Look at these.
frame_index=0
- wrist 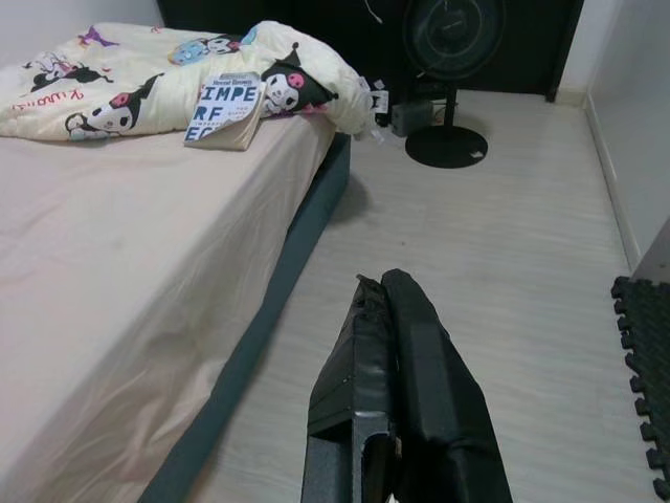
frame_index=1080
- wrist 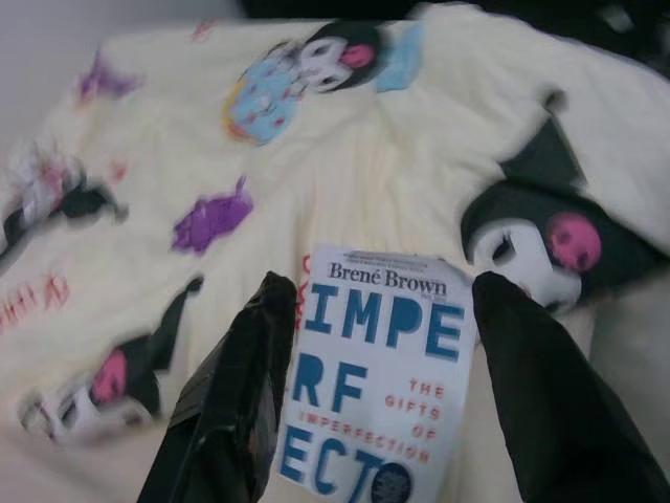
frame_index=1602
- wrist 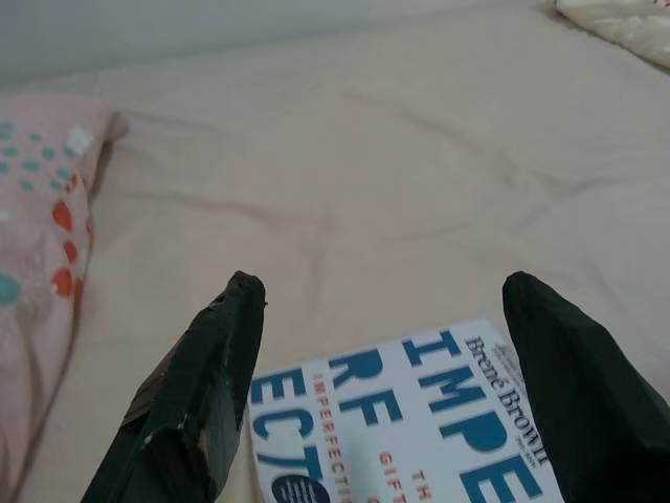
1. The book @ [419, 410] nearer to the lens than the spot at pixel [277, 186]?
yep
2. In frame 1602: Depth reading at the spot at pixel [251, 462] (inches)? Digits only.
10.9
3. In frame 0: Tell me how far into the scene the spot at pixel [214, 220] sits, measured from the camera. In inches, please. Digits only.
30.8
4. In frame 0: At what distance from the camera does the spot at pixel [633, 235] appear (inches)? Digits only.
47.4
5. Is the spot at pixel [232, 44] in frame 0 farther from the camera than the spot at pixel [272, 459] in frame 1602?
yep
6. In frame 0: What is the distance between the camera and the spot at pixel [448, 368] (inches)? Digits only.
2.7
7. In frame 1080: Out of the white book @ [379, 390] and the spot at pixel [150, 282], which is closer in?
white book @ [379, 390]
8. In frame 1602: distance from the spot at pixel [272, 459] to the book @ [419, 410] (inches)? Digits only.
4.0
